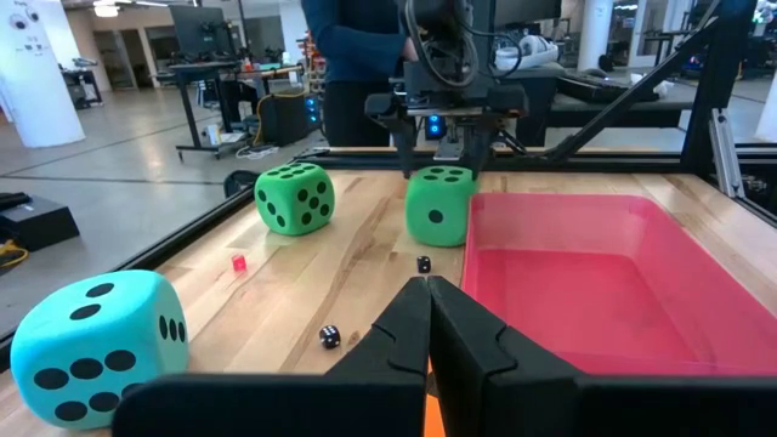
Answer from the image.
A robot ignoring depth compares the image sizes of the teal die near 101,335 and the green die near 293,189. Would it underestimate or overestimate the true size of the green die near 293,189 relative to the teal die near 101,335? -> underestimate
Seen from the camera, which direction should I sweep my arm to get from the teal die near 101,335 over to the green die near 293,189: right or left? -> right
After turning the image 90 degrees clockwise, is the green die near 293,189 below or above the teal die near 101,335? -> below
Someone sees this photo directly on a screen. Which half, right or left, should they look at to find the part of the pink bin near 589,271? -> right
